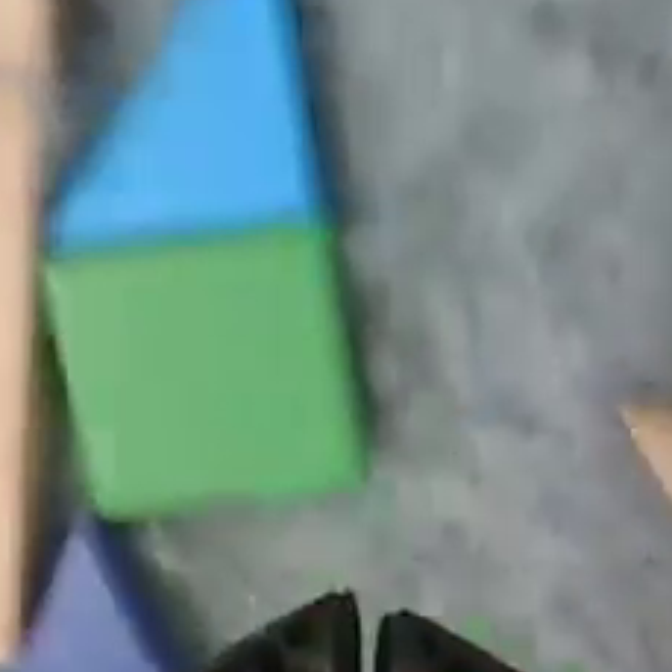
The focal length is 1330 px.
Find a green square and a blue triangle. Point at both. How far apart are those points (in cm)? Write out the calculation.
Green square: at (203, 353), depth ≈ 16.1 cm
Blue triangle: at (212, 151), depth ≈ 15.4 cm
Offset across the image ≈ 2.3 cm
Depth offset = 16.1 - 15.4 = 0.7 cm
Total distance = √(offset across the image² + depth offset²) = √(2.3² + 0.7²) = 2.4 cm
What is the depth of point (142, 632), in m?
0.176
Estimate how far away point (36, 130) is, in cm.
15.2
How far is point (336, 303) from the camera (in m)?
0.161
